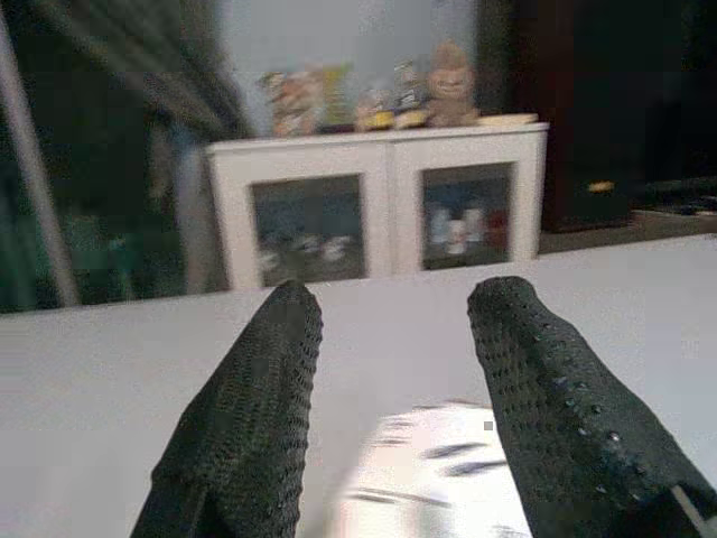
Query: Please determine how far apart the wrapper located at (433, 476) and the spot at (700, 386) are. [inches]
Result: 9
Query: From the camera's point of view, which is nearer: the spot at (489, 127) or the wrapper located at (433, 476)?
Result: wrapper located at (433, 476)
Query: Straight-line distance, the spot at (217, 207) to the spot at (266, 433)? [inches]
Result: 36
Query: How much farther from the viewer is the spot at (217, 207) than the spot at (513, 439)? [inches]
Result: 33
